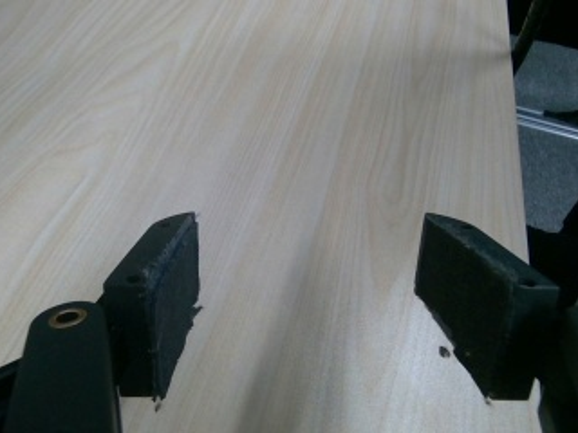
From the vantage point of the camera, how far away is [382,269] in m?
0.190

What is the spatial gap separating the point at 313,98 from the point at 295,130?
33 mm

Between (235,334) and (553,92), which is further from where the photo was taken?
(553,92)

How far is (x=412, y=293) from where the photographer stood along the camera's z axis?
185 millimetres

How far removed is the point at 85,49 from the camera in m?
0.261

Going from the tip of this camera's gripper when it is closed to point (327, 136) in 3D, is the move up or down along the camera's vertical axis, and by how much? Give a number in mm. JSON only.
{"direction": "up", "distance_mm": 56}

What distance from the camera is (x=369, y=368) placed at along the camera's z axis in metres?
0.163

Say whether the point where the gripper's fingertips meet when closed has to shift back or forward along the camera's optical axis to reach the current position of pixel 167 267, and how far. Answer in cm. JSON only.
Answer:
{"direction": "back", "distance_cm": 3.6}

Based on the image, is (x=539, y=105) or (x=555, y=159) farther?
(x=539, y=105)

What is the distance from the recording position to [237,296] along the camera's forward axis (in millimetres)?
175

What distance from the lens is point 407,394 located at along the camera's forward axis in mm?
159

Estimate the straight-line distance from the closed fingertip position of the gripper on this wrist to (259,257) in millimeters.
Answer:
77

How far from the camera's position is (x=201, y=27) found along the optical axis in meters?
0.287

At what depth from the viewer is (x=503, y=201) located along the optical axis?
0.221 meters

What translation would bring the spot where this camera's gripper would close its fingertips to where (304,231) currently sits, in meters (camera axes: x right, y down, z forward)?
(0.002, 0.000, 0.084)

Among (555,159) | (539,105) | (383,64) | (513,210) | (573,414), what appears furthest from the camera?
(539,105)

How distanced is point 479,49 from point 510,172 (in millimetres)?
125

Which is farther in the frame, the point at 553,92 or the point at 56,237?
the point at 553,92

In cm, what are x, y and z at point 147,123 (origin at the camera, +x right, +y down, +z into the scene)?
(-8.4, -5.5, 22.9)

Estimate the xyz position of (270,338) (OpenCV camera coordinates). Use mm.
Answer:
(-8, 52, 166)

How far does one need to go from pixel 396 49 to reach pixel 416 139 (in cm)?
9.3

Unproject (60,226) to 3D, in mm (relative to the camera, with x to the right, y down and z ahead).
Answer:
(-111, 5, 186)

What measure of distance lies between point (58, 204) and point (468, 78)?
0.275 m

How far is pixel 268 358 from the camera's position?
0.530 feet

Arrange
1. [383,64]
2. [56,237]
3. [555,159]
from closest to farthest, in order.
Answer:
[56,237] < [383,64] < [555,159]

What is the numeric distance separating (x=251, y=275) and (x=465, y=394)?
10.2 cm

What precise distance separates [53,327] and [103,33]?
274mm
